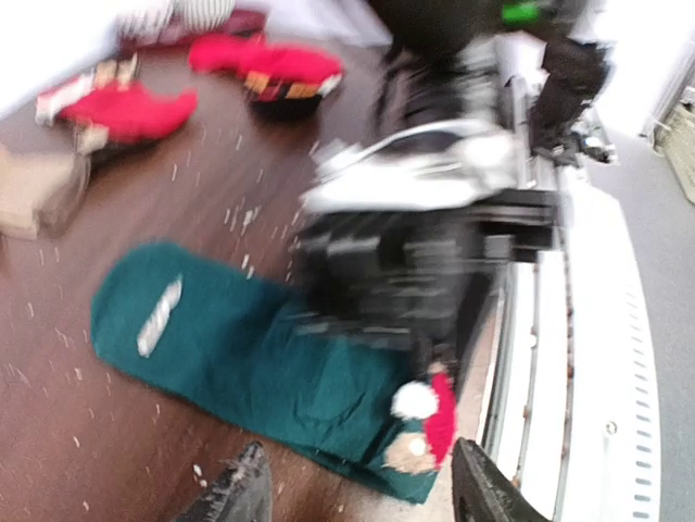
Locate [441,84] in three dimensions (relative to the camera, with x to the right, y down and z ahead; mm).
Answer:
(37, -83, 145)

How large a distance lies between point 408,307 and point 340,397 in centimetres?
11.4

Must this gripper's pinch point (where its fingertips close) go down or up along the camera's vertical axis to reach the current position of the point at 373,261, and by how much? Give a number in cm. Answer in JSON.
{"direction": "up", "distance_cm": 5.4}

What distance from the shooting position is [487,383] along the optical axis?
0.194m

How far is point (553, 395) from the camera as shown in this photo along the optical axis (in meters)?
0.192

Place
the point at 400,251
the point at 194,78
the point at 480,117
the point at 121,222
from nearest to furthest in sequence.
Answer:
the point at 400,251
the point at 480,117
the point at 121,222
the point at 194,78

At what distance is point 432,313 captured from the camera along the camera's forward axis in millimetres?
67

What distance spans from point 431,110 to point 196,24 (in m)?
0.651

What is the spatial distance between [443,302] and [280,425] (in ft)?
0.402

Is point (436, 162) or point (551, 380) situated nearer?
point (436, 162)

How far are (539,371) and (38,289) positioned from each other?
335 mm

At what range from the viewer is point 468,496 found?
0.076m

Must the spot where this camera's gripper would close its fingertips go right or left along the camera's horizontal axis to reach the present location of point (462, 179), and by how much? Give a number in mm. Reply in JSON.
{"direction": "right", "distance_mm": 24}

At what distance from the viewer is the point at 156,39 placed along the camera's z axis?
49.8 centimetres

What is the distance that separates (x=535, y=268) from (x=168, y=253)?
258 mm

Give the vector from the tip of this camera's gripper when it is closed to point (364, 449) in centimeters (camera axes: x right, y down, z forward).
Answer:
(0.2, 2.9, 6.0)

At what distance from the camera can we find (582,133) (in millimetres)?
433

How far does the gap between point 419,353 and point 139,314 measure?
0.495 feet

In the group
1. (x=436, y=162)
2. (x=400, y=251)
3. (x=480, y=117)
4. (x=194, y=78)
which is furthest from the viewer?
(x=194, y=78)

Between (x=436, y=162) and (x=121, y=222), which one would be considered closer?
(x=436, y=162)

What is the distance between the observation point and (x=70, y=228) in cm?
22.0

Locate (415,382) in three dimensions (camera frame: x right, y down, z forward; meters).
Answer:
(0.027, 0.051, 0.161)

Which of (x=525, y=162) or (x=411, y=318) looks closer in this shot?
(x=411, y=318)

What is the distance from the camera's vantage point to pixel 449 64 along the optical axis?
141 millimetres

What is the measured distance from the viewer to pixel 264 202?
259 mm

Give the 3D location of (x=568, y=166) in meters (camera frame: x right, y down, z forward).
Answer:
(0.246, -0.121, 0.365)

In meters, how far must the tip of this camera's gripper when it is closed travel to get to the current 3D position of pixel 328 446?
0.067
